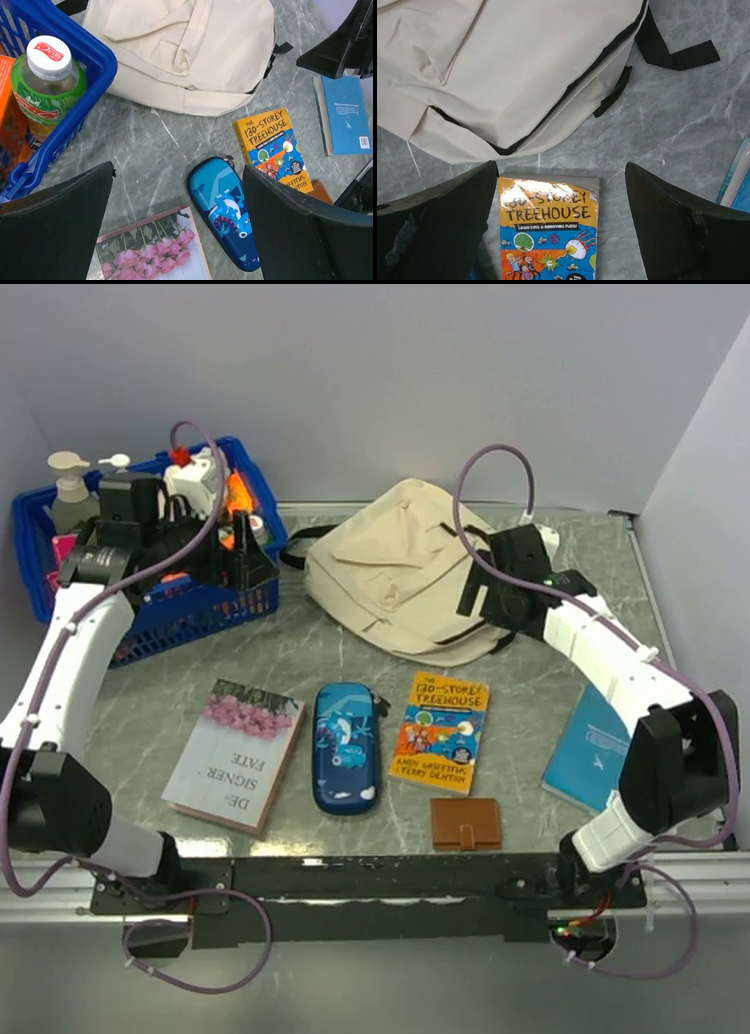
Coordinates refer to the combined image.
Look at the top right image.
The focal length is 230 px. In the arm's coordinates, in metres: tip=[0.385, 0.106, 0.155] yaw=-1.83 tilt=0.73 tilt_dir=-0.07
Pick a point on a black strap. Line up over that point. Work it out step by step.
Black strap: pixel (674, 55)
Spot straight below the gripper: (585, 135)
Error right in the picture ≈ 0.099 m
Error up in the picture ≈ 0.094 m
Picture right, in the arm's axes = (cos(yaw), sin(yaw)) = (cos(-1.83), sin(-1.83)) = (-0.256, -0.967)
Picture up, in the arm's axes = (-sin(yaw), cos(yaw)) = (0.967, -0.256)
Move = error right × picture right + error up × picture up = 0.099 × (-0.256, -0.967) + 0.094 × (0.967, -0.256) = (0.066, -0.120) m
Target = tip + move = (0.385, 0.106) + (0.066, -0.120) = (0.451, -0.014) m
Distance to move = √(0.066² + (-0.120)²) = 0.137 m
Lined up before the move (within 0.02 m)? 0.137 ≥ 0.02, so no
